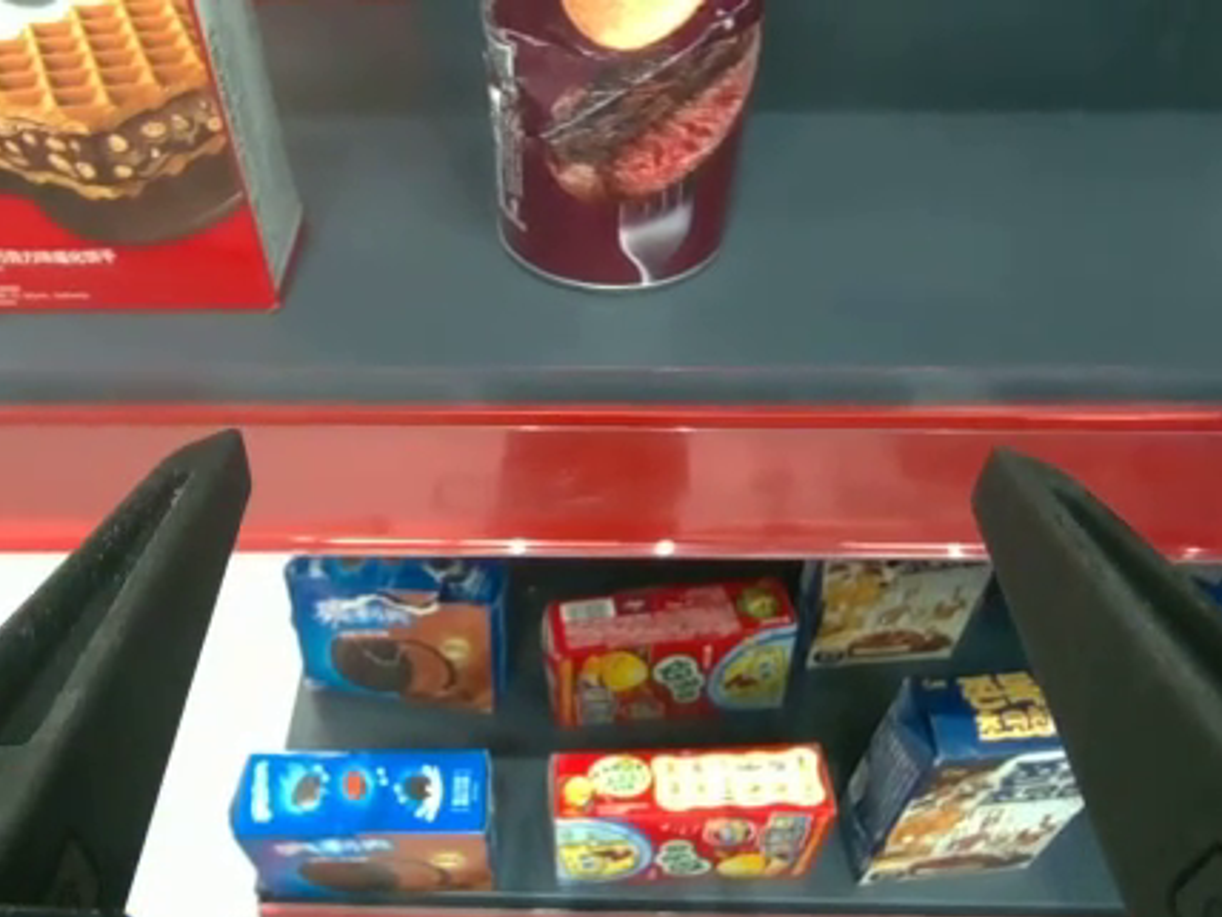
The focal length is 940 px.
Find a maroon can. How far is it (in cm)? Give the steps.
Location: (620, 129)
Opposite edges: (495, 144), (738, 144)
Span in the image = 738 - 495 = 243 px
Real span ≈ 6.1 cm
Distance = focal length * real span / span in the image = 940 * 6.1 / 243 = 23.6 cm
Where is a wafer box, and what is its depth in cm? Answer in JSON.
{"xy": [67, 144], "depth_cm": 22.0}
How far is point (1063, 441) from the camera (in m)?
0.228
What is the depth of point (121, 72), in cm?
20.8
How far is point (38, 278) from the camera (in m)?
0.247
